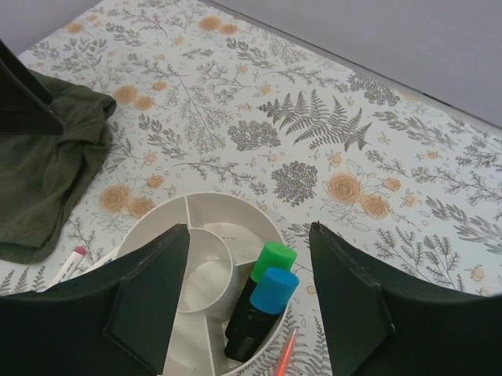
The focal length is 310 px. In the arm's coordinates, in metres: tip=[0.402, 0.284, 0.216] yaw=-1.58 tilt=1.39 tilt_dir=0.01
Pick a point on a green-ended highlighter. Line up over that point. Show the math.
Green-ended highlighter: pixel (276, 254)
Going straight down, the gripper lands at: (259, 276)
Error right in the picture ~ 0.013 m
Error up in the picture ~ 0.015 m
Picture right, in the arm's axes = (cos(yaw), sin(yaw)) = (cos(-1.58), sin(-1.58)) = (-0.009, -1.000)
Picture up, in the arm's axes = (-sin(yaw), cos(yaw)) = (1.000, -0.009)
Move = error right * picture right + error up * picture up = 0.013 * (-0.009, -1.000) + 0.015 * (1.000, -0.009) = (0.015, -0.013) m
New position = tip + move = (0.402, 0.284) + (0.015, -0.013) = (0.417, 0.271) m
Length of the move = sqrt(0.015**2 + (-0.013)**2) = 0.01985 m
Already lined up (within 0.02 m)? 0.01985 < 0.02, so yes
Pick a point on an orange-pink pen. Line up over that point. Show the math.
Orange-pink pen: pixel (288, 348)
Going straight down, the gripper lands at: (259, 276)
Error right in the picture ~ 0.020 m
Error up in the picture ~ -0.042 m
Picture right, in the arm's axes = (cos(yaw), sin(yaw)) = (cos(-1.58), sin(-1.58)) = (-0.009, -1.000)
Picture up, in the arm's axes = (-sin(yaw), cos(yaw)) = (1.000, -0.009)
Move = error right * picture right + error up * picture up = 0.020 * (-0.009, -1.000) + (-0.042) * (1.000, -0.009) = (-0.042, -0.020) m
New position = tip + move = (0.402, 0.284) + (-0.042, -0.020) = (0.360, 0.264) m
Length of the move = sqrt((-0.042)**2 + (-0.020)**2) = 0.047 m
Already lined up (within 0.02 m)? 0.047 >= 0.02, so no
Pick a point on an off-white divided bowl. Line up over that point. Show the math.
Off-white divided bowl: pixel (229, 229)
Going straight down, the gripper lands at: (259, 276)
Error right in the picture ~ -0.037 m
Error up in the picture ~ 0.072 m
Picture right, in the arm's axes = (cos(yaw), sin(yaw)) = (cos(-1.58), sin(-1.58)) = (-0.009, -1.000)
Picture up, in the arm's axes = (-sin(yaw), cos(yaw)) = (1.000, -0.009)
Move = error right * picture right + error up * picture up = -0.037 * (-0.009, -1.000) + 0.072 * (1.000, -0.009) = (0.072, 0.036) m
New position = tip + move = (0.402, 0.284) + (0.072, 0.036) = (0.474, 0.320) m
Length of the move = sqrt(0.072**2 + 0.036**2) = 0.080 m
Already lined up (within 0.02 m)? 0.080 >= 0.02, so no
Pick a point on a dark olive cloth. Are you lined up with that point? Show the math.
Dark olive cloth: pixel (48, 170)
Going straight down, the gripper lands at: (259, 276)
Error right in the picture ~ -0.263 m
Error up in the picture ~ 0.150 m
Picture right, in the arm's axes = (cos(yaw), sin(yaw)) = (cos(-1.58), sin(-1.58)) = (-0.009, -1.000)
Picture up, in the arm's axes = (-sin(yaw), cos(yaw)) = (1.000, -0.009)
Move = error right * picture right + error up * picture up = -0.263 * (-0.009, -1.000) + 0.150 * (1.000, -0.009) = (0.152, 0.262) m
New position = tip + move = (0.402, 0.284) + (0.152, 0.262) = (0.554, 0.546) m
Length of the move = sqrt(0.152**2 + 0.262**2) = 0.303 m
Lined up (within 0.02 m)? 0.303 >= 0.02, so no
